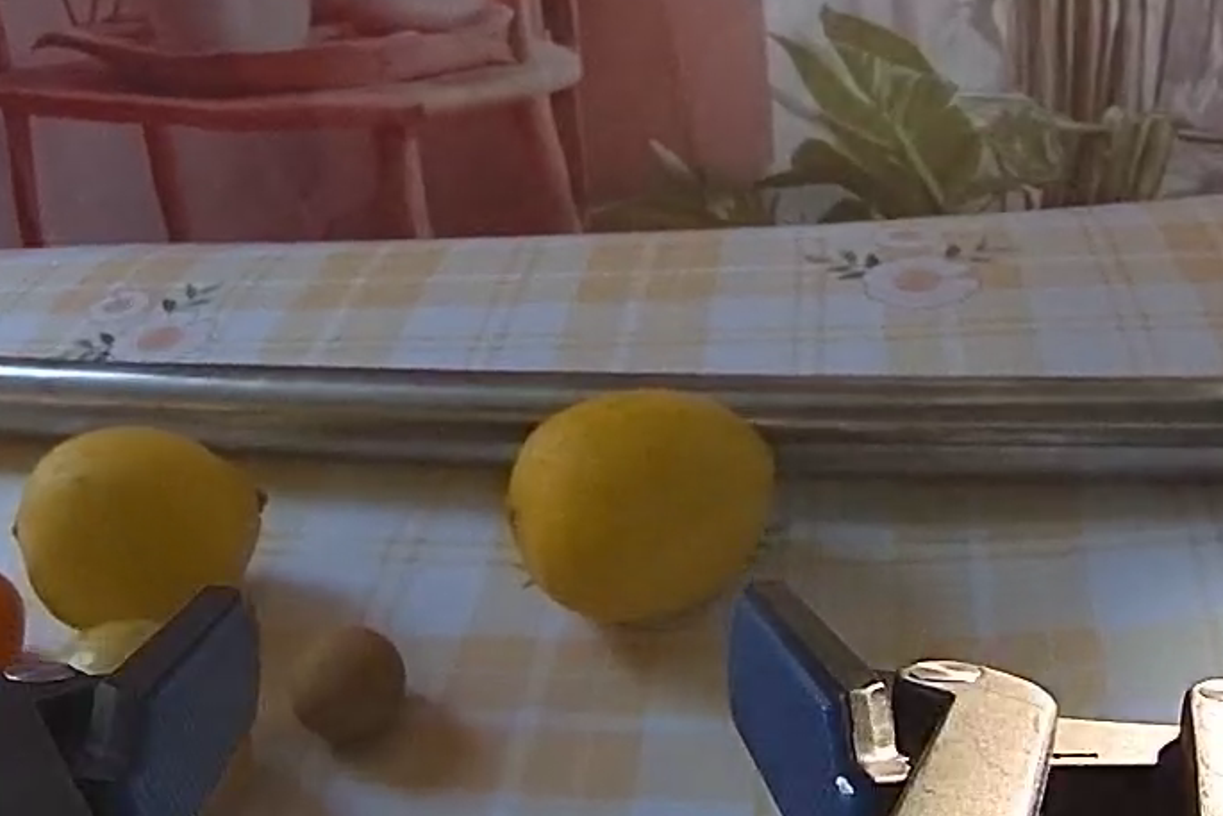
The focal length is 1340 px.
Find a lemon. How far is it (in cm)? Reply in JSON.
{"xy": [638, 502], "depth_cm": 29.5}
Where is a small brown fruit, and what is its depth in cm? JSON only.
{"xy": [350, 681], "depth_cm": 29.2}
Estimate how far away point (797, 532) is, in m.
0.335
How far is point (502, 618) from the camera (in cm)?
32.8
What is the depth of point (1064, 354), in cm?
38.2
